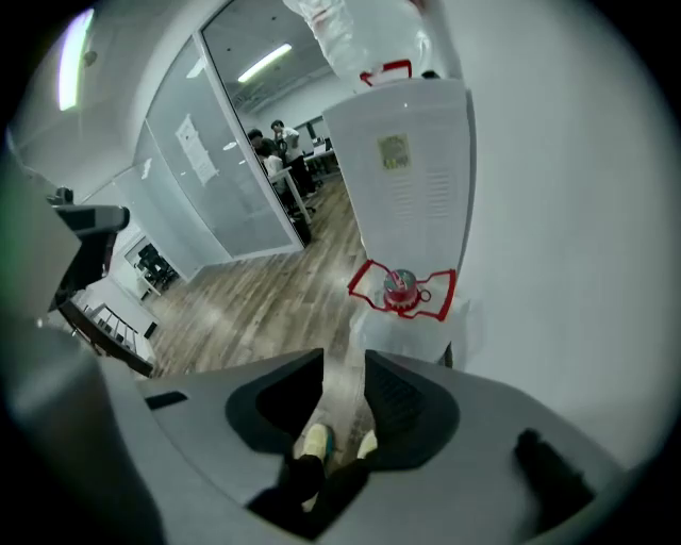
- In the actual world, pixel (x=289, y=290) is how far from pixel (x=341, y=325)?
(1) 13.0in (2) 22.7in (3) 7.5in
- 2
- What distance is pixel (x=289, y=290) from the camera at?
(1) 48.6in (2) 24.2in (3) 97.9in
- 1
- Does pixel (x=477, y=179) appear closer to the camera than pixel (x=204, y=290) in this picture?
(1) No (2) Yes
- 2
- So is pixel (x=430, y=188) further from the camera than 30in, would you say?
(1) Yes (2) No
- 2
